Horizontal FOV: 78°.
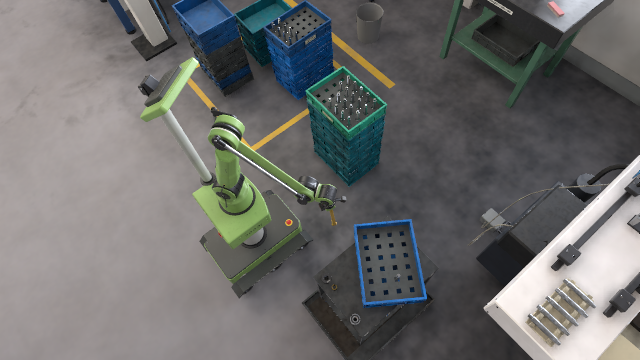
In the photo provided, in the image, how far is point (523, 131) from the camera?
121.75 inches

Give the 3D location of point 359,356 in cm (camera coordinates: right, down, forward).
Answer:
(24.1, 107.6, 240.4)

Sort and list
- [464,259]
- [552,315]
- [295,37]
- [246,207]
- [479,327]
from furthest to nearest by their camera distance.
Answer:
[295,37] > [464,259] > [479,327] > [246,207] > [552,315]

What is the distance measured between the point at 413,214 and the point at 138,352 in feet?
6.74

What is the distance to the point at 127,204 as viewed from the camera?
303.3cm

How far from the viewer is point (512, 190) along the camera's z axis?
2.87 m

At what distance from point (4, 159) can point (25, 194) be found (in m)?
0.45

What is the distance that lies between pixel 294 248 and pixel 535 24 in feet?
6.95

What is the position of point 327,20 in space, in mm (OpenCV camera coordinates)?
(57, -1210, 2991)

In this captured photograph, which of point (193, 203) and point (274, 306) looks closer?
point (274, 306)

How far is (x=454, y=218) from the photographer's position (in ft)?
9.20

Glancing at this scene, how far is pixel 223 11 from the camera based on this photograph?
3032mm

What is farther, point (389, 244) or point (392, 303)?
point (389, 244)

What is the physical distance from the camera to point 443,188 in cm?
291.6

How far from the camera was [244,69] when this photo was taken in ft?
11.02

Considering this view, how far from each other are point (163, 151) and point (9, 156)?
4.369 ft

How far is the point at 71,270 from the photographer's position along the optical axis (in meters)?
2.82

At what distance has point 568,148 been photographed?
2998 millimetres

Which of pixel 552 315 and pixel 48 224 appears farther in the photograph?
pixel 48 224

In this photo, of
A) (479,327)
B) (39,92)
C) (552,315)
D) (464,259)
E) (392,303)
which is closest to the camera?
(552,315)

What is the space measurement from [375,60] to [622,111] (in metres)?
2.01

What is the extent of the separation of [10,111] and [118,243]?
1.82m

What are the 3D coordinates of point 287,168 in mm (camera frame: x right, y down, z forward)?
(-254, -90, 3083)
